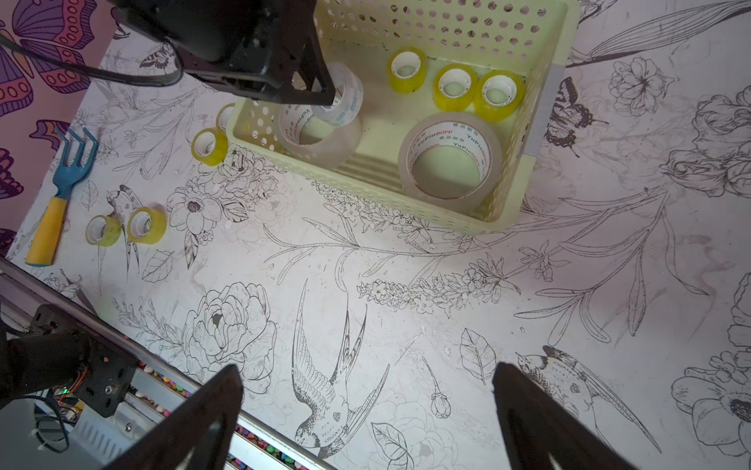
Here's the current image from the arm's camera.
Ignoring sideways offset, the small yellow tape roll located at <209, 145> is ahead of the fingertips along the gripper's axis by 33.6 cm.
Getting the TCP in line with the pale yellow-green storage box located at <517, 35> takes 15.1 cm to the right and 13.5 cm up.
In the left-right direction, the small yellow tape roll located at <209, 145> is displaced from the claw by 23.7 cm to the left.
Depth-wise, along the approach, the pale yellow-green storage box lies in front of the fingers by 26.5 cm.
